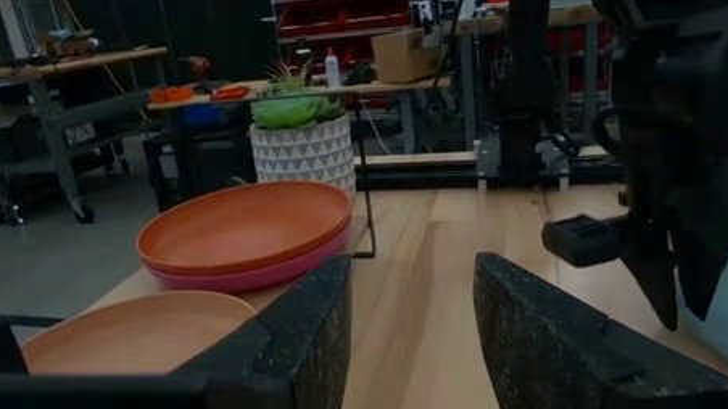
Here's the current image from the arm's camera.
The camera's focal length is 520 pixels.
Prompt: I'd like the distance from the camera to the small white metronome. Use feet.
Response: I can't see the small white metronome here.

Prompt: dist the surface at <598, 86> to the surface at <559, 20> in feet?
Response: ~1.9 feet

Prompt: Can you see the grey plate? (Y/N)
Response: N

